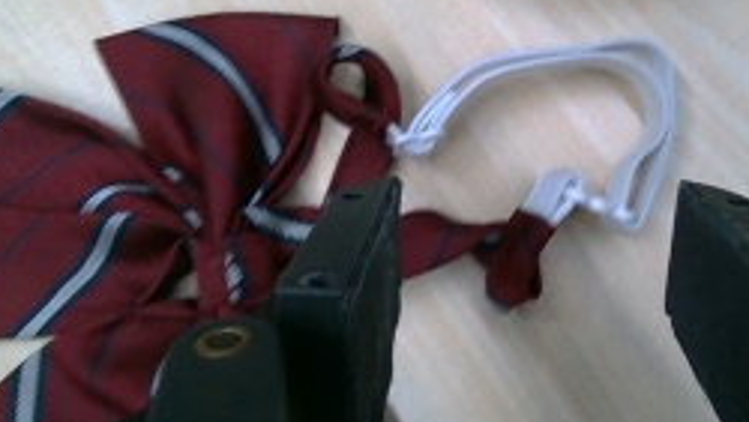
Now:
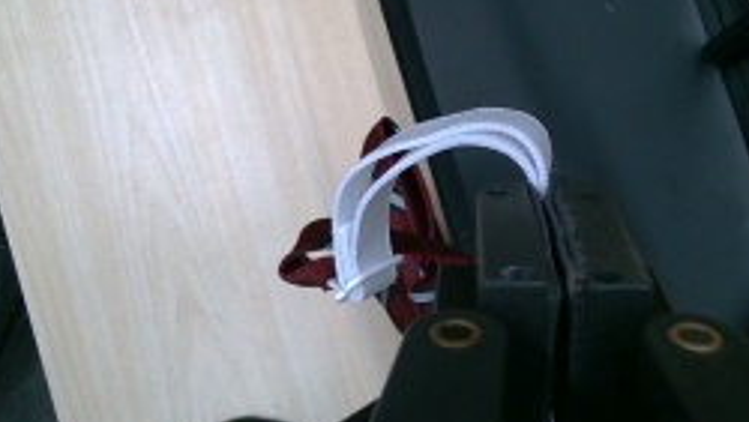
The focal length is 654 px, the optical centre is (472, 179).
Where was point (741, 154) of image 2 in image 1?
out of view
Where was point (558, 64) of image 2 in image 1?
out of view
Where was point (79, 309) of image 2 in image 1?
out of view
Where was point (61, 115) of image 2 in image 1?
out of view
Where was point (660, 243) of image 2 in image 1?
out of view
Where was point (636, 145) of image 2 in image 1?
out of view
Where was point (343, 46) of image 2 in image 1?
out of view
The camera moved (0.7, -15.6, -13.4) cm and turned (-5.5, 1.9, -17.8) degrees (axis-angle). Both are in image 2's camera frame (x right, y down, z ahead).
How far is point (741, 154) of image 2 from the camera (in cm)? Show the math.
Match in image 1: out of view, so can't triangulate
Estimated depth ≈ 30.6 cm
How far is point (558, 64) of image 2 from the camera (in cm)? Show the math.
Match in image 1: out of view, so can't triangulate
Estimated depth ≈ 30.6 cm
